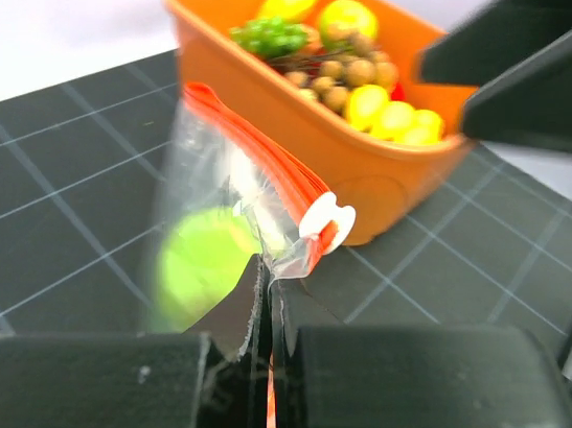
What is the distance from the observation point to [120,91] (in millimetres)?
594

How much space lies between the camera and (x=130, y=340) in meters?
0.034

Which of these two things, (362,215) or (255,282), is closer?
(255,282)

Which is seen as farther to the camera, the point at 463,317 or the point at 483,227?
the point at 483,227

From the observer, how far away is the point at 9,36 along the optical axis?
518 millimetres

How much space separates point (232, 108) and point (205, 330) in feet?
1.330

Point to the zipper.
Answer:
(254, 148)

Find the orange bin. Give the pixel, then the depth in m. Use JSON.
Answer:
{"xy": [290, 122], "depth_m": 0.395}

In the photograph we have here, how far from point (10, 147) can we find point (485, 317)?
58.5 centimetres

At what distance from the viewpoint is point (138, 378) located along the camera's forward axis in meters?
0.032

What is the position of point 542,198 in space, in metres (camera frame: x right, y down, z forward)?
(0.380, -0.023, 0.609)

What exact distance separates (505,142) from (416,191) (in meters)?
0.313

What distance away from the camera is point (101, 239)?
42.5cm

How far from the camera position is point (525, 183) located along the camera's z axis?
2.055 ft

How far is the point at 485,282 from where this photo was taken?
482mm

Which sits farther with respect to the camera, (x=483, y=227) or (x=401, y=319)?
(x=483, y=227)

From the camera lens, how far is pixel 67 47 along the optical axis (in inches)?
22.91

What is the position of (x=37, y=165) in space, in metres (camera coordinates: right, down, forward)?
(-0.292, -0.057, 0.475)

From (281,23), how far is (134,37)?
26.2cm
